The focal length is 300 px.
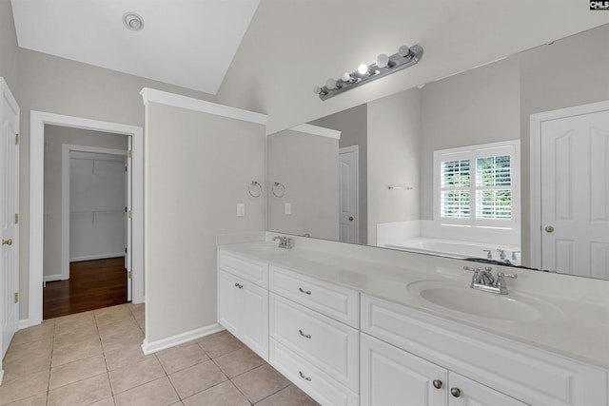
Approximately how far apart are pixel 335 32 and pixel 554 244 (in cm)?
187

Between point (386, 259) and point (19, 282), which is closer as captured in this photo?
point (386, 259)

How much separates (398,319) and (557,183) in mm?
866

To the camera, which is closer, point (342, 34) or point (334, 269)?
point (334, 269)

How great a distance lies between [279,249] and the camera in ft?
8.43

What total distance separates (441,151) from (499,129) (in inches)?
11.9

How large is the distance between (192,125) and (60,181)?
10.7ft

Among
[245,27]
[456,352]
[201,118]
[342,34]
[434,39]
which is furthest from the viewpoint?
[245,27]

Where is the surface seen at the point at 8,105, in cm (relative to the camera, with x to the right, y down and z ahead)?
(-228, -75, 229)

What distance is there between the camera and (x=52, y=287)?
159 inches

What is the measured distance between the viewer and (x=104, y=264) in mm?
5477

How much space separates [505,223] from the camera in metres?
1.42

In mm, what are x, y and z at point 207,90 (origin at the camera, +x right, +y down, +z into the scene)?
(-1255, -1458, 3875)

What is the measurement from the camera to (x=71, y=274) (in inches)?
187

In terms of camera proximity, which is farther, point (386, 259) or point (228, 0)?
point (228, 0)

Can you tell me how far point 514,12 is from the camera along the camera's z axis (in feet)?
4.31

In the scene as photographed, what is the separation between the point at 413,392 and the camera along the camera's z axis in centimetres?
115

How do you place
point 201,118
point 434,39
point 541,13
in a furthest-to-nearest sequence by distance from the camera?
1. point 201,118
2. point 434,39
3. point 541,13

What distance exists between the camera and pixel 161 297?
7.92 feet

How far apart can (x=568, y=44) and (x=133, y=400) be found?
285cm

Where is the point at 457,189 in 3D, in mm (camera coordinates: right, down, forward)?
(832, -73, 1626)

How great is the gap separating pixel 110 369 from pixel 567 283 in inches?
109

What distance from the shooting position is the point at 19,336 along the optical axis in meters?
2.65
